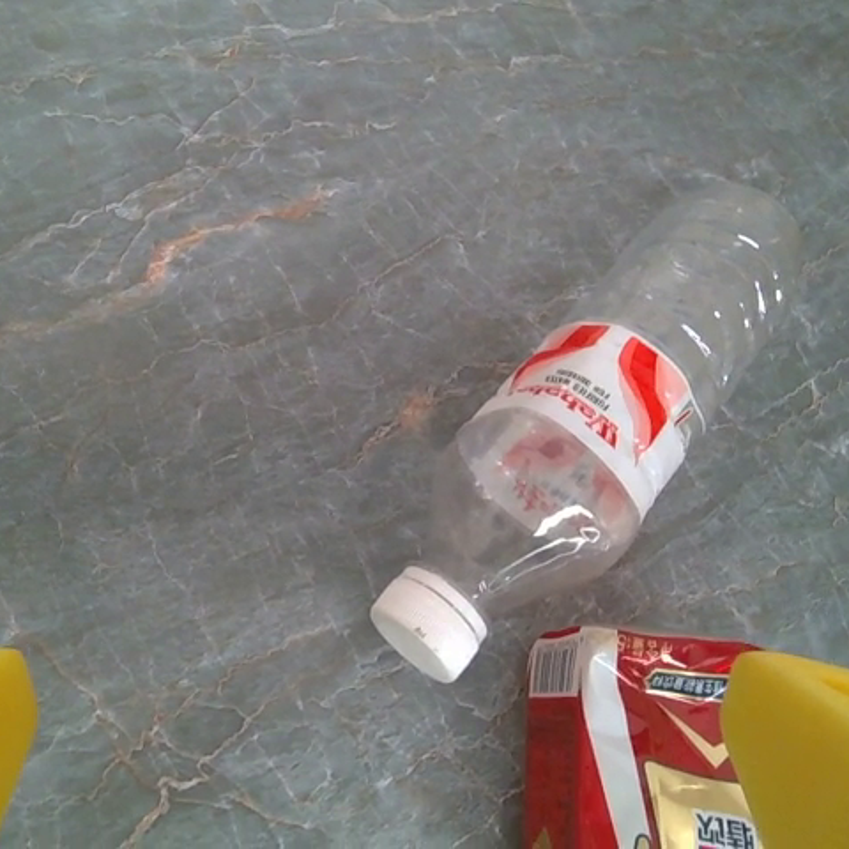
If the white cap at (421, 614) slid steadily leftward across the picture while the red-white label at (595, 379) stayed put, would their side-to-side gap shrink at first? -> no
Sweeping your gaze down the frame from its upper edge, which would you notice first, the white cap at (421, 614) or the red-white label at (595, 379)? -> the red-white label
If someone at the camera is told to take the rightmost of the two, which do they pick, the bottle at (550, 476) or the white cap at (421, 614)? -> the bottle
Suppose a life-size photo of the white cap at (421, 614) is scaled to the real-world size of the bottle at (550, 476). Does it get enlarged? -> yes
